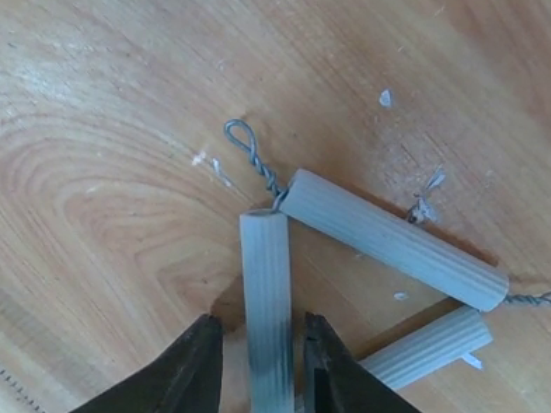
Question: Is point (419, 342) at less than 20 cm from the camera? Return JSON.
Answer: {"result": true}

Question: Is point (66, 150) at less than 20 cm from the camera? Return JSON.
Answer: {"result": true}

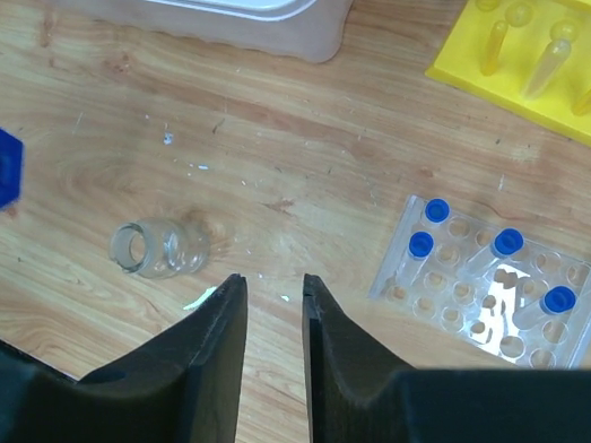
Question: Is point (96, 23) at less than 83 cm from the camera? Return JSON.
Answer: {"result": true}

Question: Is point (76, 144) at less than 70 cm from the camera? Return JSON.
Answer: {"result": true}

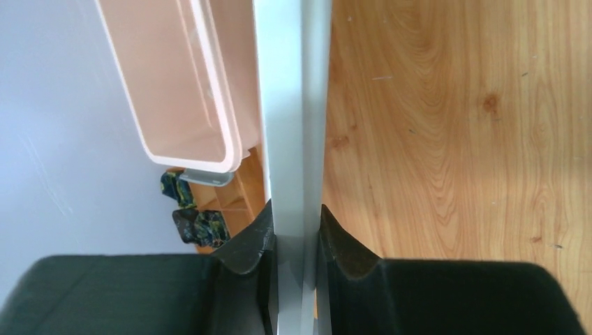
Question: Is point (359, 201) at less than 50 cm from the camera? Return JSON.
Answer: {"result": true}

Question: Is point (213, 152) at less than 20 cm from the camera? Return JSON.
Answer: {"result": false}

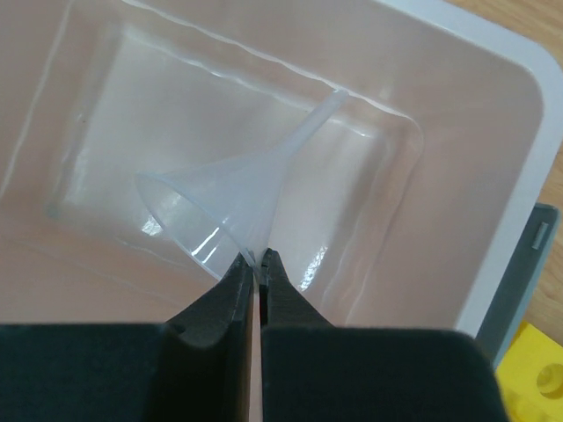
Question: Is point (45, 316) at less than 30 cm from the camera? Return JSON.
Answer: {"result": true}

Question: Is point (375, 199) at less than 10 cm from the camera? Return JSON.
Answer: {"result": false}

